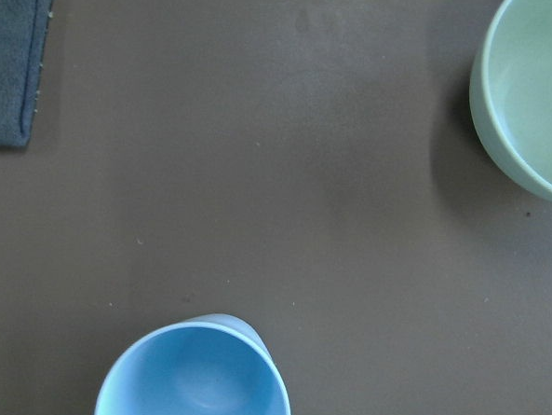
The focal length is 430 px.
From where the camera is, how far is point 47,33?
266mm

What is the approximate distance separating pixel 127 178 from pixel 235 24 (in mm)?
116

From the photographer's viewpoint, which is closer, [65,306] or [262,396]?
[262,396]

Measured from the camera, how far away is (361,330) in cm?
25.3

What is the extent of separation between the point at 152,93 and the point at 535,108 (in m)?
0.233

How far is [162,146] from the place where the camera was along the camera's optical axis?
26.1cm

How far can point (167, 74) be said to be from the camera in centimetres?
26.5

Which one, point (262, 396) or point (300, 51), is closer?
point (262, 396)

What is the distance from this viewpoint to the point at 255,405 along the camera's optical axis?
23.5cm

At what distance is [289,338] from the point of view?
0.828ft

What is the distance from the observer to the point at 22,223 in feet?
0.841

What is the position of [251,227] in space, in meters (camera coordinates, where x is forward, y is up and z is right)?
(0.258, -0.012, -0.014)

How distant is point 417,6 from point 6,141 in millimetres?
263

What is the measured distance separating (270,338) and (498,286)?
13.9cm

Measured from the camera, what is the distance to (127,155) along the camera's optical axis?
0.855 ft

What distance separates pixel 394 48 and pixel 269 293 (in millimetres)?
169

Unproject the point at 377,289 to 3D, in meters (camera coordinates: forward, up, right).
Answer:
(0.255, -0.048, 0.060)

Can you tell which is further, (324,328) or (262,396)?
(324,328)

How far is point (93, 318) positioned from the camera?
9.92 inches

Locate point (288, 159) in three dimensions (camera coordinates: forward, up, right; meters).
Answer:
(0.261, 0.029, 0.007)

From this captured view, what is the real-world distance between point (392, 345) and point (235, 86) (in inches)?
7.14
